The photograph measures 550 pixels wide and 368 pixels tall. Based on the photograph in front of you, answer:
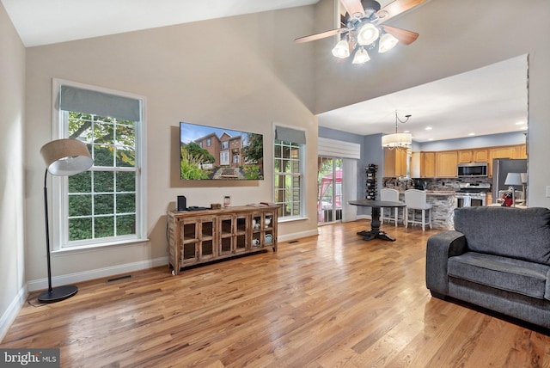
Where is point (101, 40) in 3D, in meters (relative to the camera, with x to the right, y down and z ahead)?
(-2.09, -1.73, 2.91)

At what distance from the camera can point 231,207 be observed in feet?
12.4

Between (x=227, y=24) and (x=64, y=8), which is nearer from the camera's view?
(x=64, y=8)

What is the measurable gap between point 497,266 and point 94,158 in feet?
14.4

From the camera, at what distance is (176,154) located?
11.4 feet

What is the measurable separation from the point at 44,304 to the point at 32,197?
44.1 inches

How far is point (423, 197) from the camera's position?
18.8 feet

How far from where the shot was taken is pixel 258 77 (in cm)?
432

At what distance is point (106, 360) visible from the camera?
1601 millimetres

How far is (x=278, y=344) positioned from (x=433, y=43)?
14.1 feet

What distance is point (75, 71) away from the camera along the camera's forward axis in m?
2.76

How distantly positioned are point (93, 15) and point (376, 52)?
405 cm

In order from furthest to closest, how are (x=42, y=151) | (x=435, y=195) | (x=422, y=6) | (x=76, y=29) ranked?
(x=435, y=195), (x=422, y=6), (x=76, y=29), (x=42, y=151)

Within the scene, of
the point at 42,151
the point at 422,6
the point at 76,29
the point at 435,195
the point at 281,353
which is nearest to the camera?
the point at 281,353

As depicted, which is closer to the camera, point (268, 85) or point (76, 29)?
point (76, 29)

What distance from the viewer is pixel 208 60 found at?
147 inches

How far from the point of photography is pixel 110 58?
9.73 feet

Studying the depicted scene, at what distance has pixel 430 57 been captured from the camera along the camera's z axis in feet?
11.5

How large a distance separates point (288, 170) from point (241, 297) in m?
2.96

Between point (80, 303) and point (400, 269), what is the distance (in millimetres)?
3715

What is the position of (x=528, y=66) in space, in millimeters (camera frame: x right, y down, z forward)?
(3005, -1393, 2859)

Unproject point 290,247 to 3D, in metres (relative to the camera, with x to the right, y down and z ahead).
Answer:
(0.29, 1.14, 4.34)
